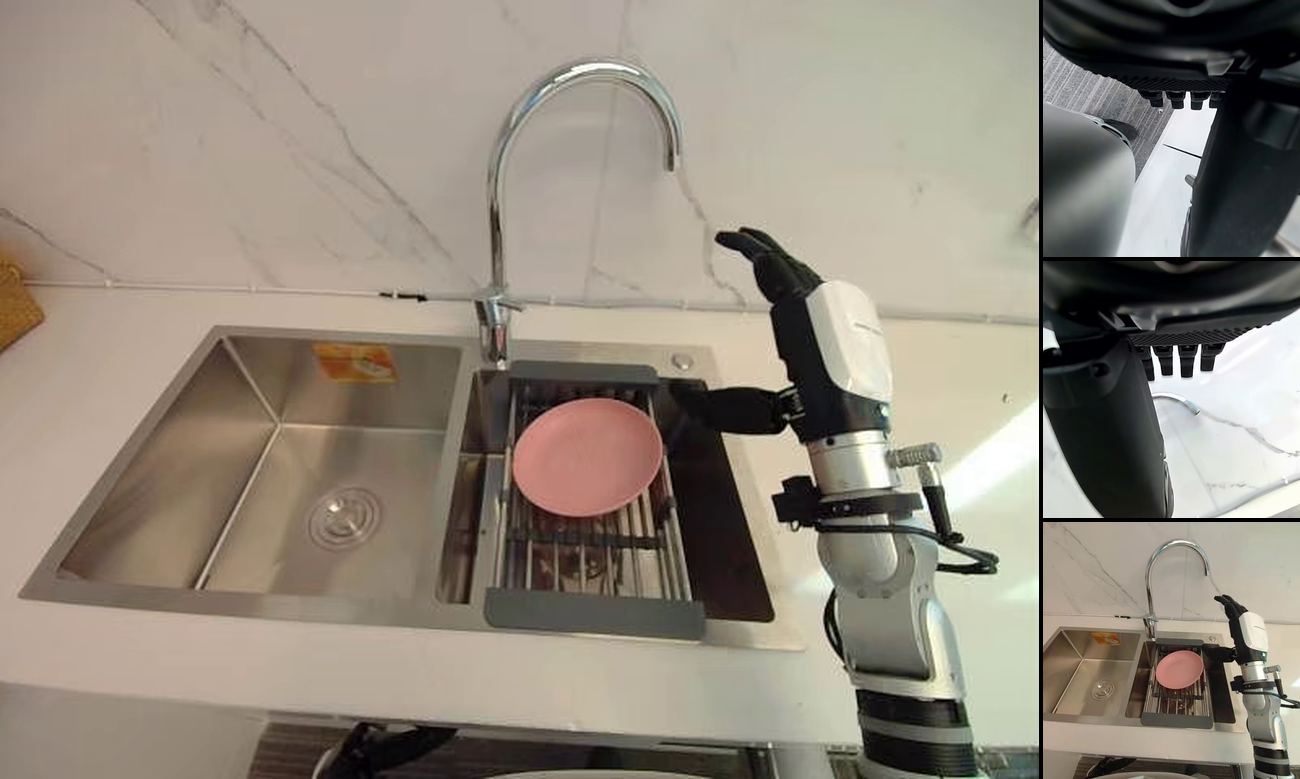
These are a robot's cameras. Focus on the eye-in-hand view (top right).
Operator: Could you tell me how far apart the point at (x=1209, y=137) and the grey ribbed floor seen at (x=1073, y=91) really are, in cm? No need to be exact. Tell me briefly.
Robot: Roughly 63 centimeters in a straight line.
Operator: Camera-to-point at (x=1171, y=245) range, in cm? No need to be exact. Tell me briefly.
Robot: 19 centimeters, roughly.
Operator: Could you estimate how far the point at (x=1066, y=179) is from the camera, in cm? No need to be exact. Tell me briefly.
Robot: Roughly 16 centimeters from the viewpoint.
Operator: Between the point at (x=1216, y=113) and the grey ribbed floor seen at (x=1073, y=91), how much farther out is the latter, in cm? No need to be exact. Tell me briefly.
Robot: Close to 52 centimeters.
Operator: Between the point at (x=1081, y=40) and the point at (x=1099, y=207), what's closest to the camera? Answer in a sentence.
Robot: Pretty sure it's the point at (x=1081, y=40).
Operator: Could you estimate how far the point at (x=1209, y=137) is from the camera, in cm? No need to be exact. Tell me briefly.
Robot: About 6 centimeters.
